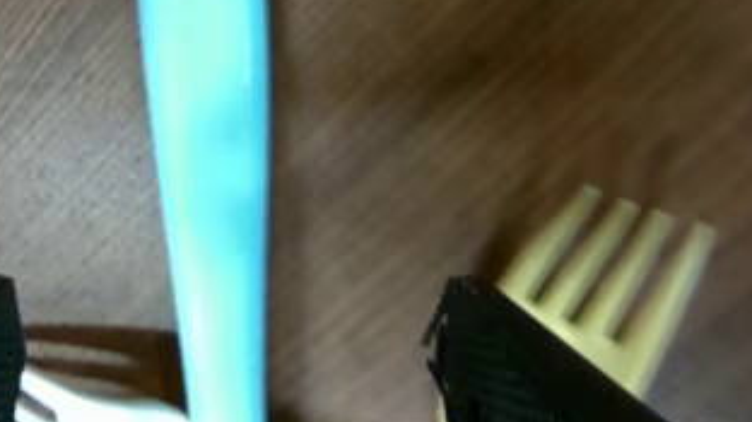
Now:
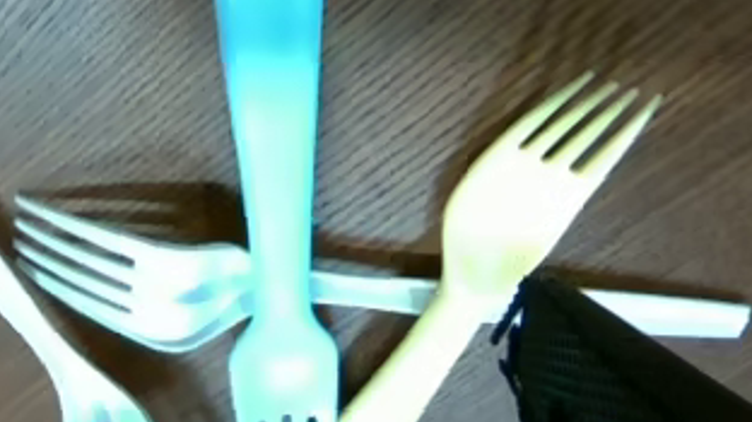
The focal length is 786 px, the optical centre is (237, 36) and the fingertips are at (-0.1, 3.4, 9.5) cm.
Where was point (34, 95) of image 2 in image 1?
out of view
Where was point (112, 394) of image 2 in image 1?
out of view
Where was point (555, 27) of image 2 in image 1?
[569, 143]
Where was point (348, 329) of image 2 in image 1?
out of view
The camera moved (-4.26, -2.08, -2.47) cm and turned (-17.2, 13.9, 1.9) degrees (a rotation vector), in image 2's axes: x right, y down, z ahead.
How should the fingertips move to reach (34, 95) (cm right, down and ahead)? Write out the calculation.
Same point in image 1: out of view, so can't triangulate
Depth: about 16.8 cm
Right of the camera = (x - centre x) * depth / focal length = (34 - 237) * 16.8 / 786 = -4.3 cm
Down from the camera = (y - centre y) * depth / focal length = (95 - 36) * 16.8 / 786 = 1.3 cm
From the fingertips = (right, down, depth) - fingertips = (-4.3, 1.3, 16.8) - (-0.1, 3.4, 9.5) = (-4.2, -2.1, 7.3) cm
If I closed now, would that point be between the fingertips? no
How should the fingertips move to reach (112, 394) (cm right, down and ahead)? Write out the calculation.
Same point in image 1: out of view, so can't triangulate
Depth: about 18.5 cm
Right of the camera = (x - centre x) * depth / focal length = (112 - 237) * 18.5 / 786 = -2.9 cm
Down from the camera = (y - centre y) * depth / focal length = (394 - 36) * 18.5 / 786 = 8.4 cm
From the fingertips = (right, down, depth) - fingertips = (-2.9, 8.4, 18.5) - (-0.1, 3.4, 9.5) = (-2.8, 5.0, 9.0) cm
If I closed now, would that point be between the fingertips? no
